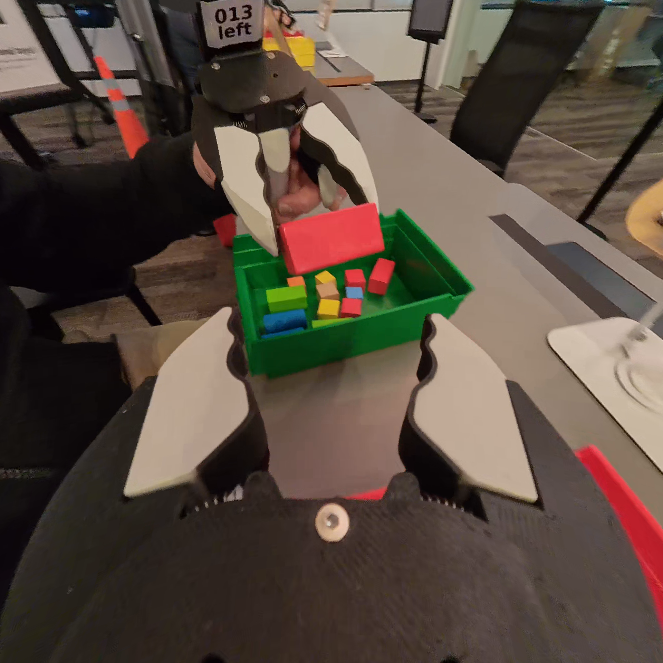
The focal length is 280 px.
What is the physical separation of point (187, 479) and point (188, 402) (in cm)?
2.2

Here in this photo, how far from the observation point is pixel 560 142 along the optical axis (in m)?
2.822

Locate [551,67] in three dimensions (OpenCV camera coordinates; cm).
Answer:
(72.4, -86.8, 91.6)

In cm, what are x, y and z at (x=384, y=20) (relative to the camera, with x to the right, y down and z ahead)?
(71.3, -418.0, 374.3)

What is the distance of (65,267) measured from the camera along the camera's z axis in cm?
33.5

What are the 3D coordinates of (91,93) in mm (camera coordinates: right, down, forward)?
(-2566, -2544, 2972)

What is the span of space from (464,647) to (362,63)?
560.8cm

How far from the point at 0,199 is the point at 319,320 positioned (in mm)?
354

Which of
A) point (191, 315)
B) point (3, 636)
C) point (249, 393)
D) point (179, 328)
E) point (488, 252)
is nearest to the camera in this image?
point (3, 636)

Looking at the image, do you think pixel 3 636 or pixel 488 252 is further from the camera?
pixel 488 252

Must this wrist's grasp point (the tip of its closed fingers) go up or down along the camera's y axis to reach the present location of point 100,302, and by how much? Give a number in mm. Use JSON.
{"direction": "up", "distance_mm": 140}

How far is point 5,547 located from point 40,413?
0.088 meters

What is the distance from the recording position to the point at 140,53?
1268 mm

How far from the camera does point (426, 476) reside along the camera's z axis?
0.069 m

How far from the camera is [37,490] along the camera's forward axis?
19.5cm

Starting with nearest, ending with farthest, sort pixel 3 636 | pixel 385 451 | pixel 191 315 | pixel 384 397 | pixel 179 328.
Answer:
pixel 3 636 → pixel 385 451 → pixel 384 397 → pixel 179 328 → pixel 191 315

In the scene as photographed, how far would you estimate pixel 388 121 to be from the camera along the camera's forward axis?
1105mm

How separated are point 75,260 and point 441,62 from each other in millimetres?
5547

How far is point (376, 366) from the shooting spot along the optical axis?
39.5cm

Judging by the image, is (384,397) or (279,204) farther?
(384,397)

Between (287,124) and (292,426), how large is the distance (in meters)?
0.302

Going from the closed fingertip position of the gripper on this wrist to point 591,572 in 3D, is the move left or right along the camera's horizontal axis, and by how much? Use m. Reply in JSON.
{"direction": "right", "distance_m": 0.044}

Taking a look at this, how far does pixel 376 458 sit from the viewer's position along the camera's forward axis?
0.318 m

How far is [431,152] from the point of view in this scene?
896 mm

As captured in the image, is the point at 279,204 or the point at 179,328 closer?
the point at 279,204

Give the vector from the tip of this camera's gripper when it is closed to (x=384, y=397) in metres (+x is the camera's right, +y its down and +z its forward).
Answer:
(0.069, 0.096, 0.222)

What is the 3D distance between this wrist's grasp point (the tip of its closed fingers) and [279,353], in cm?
19.7
